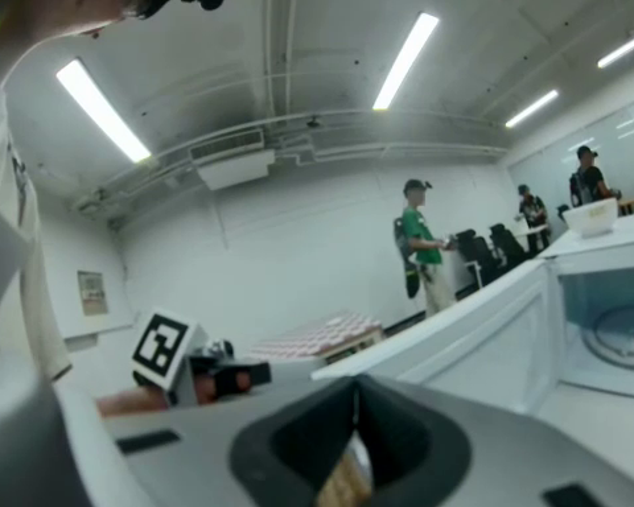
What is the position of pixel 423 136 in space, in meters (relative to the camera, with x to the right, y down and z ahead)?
(1.951, -2.347, 3.273)

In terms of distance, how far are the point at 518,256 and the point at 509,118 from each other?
382.7 centimetres

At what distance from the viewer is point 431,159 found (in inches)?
137.98

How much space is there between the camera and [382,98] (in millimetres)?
1890

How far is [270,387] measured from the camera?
152 millimetres

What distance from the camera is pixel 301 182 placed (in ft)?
10.410

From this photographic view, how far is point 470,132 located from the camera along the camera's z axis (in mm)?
3469

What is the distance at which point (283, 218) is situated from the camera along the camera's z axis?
303.3 cm

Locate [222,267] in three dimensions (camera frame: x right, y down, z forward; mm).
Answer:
(-1376, 179, 2839)

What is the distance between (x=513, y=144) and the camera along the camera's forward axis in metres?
3.234

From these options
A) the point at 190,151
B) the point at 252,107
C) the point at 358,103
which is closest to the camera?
the point at 190,151

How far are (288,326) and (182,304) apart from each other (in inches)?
63.72

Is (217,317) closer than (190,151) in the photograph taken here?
No

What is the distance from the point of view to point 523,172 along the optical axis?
124.95 inches

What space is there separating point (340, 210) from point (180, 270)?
2589 mm

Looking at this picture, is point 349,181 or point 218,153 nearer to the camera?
point 218,153

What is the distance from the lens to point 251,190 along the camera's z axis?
3091 mm

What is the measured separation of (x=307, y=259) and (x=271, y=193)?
1.178 meters

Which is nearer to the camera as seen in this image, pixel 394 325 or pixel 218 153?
pixel 218 153

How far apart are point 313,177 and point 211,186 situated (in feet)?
5.025

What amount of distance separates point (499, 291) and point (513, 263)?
10.293 feet

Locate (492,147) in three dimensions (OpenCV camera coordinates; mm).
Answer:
(3809, -2604, 3229)

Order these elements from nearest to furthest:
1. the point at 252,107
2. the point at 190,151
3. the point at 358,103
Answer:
the point at 190,151 < the point at 252,107 < the point at 358,103
